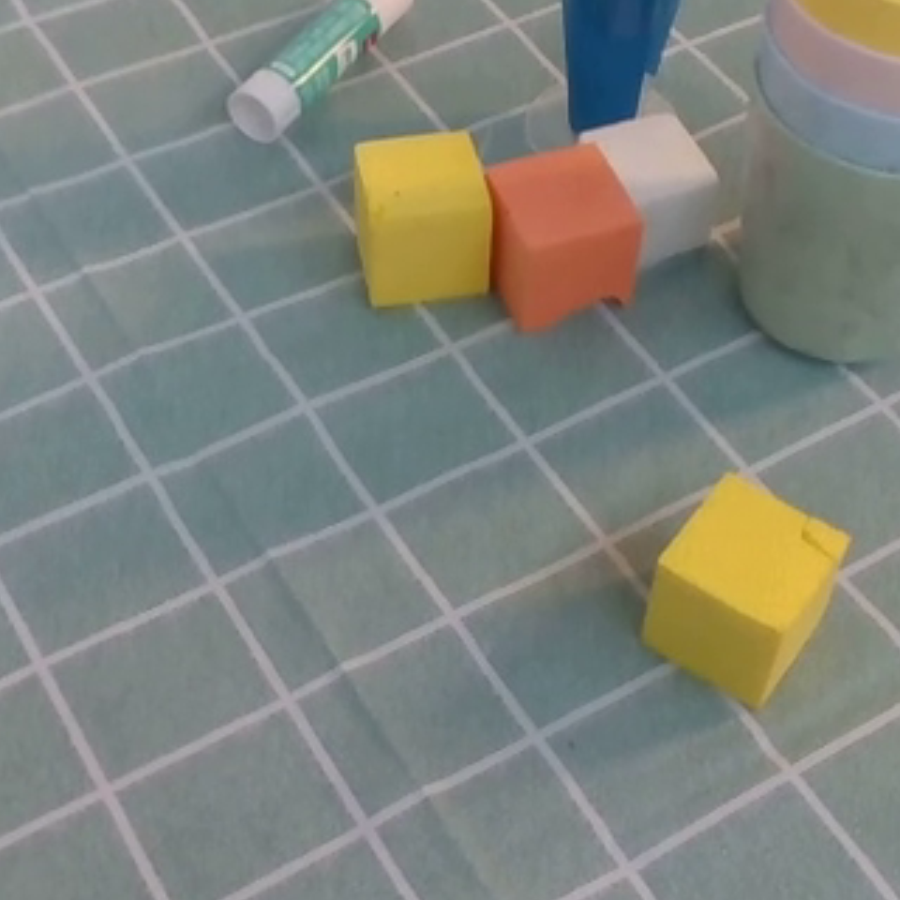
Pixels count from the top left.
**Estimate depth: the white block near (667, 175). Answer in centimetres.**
50.2 centimetres

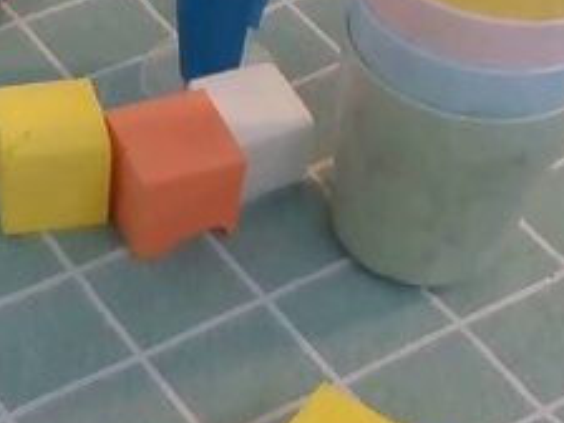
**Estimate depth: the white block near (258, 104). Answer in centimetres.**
50.6 centimetres

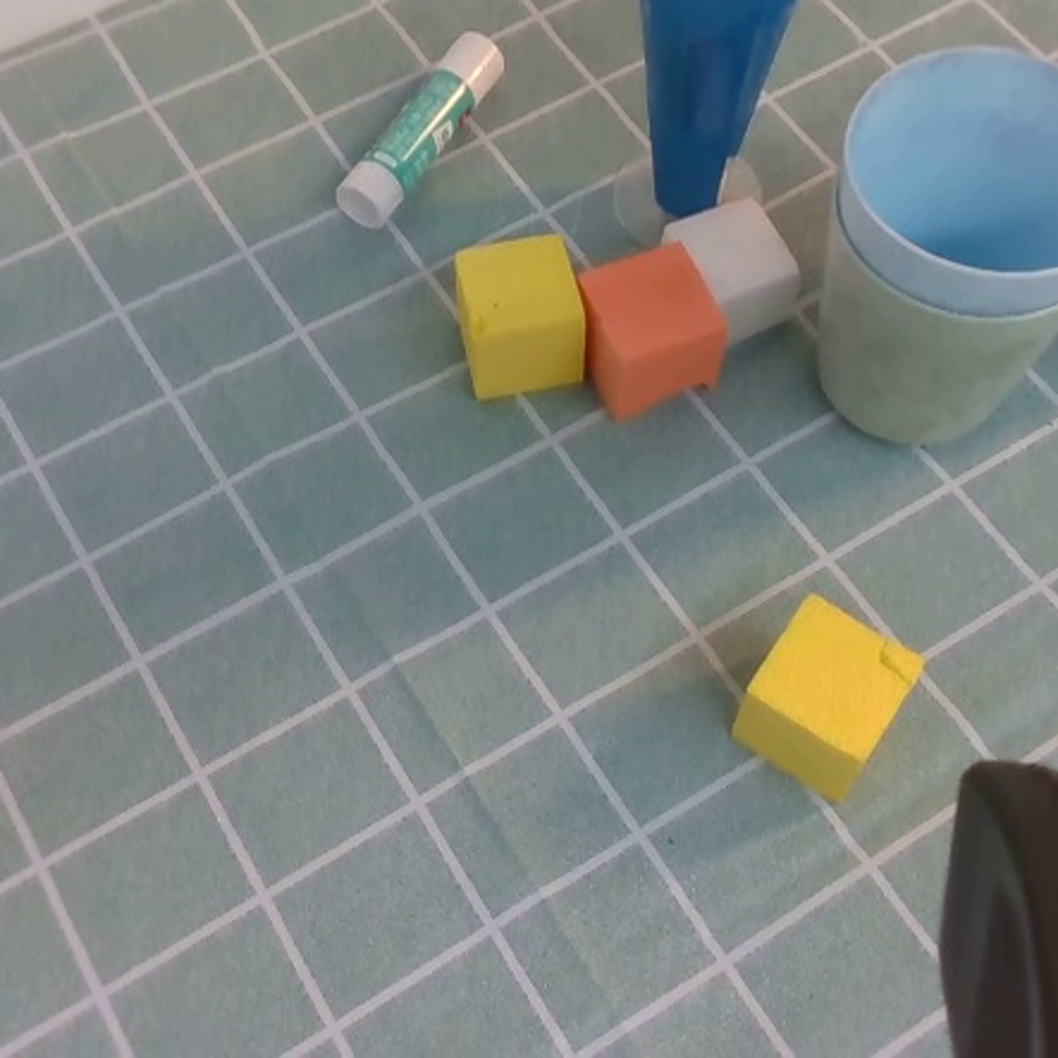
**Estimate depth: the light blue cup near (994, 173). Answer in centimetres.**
42.0 centimetres

